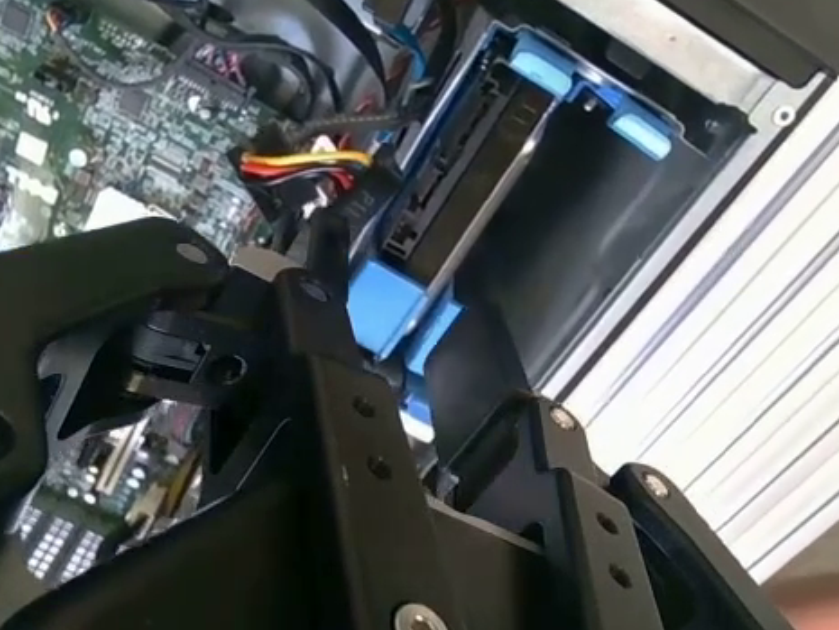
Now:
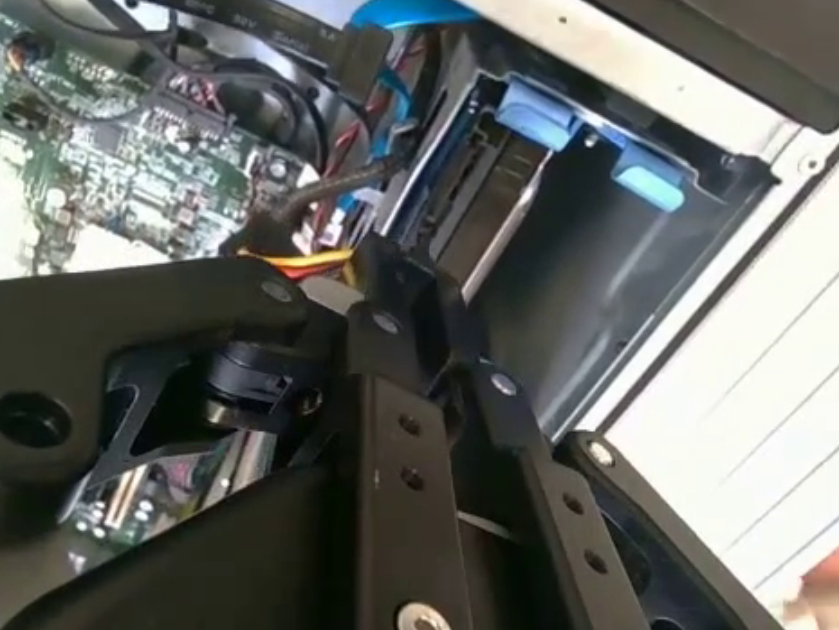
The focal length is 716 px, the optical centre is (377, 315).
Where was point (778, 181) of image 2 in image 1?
[754, 130]
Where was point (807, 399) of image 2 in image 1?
[780, 399]
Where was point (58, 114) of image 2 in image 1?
[87, 77]
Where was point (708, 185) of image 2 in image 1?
[692, 140]
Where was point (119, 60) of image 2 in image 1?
[150, 30]
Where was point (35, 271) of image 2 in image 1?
[50, 232]
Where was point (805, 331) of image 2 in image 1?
[780, 330]
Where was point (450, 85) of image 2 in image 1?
[464, 48]
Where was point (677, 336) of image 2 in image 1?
[661, 277]
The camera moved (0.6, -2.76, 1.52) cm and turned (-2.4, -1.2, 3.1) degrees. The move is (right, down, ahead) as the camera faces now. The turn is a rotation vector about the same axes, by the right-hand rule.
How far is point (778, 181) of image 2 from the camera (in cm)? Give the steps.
Same point in image 1: (754, 130)
Lens distortion: small
Without the rotation = (754, 130) rotated by (2.4, 1.2, -3.1) degrees = (767, 74)
Parallax in y = 74 − 181 = -107 px
Pixels from centre = 74 − 315 = -241 px
Depth = (focal length × move down − pixels from centre × move ahead) ÷ parallax = (716 × (-2.76) − (-241) × 1.52) ÷ (-107) = (-1976.16 − (-366.32)) ÷ (-107) = -1609.84 ÷ (-107) = 15.0 cm
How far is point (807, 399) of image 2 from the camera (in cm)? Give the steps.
Same point in image 1: (780, 399)
Lens distortion: small
Without the rotation = (780, 399) rotated by (2.4, 1.2, -3.1) degrees = (802, 347)
Parallax in y = 347 − 399 = -52 px
Pixels from centre = 347 − 315 = 32 px
Depth = (focal length × move down − pixels from centre × move ahead) ÷ parallax = (716 × (-2.76) − 32 × 1.52) ÷ (-52) = (-1976.16 − 48.64) ÷ (-52) = -2024.8 ÷ (-52) = 38.9 cm
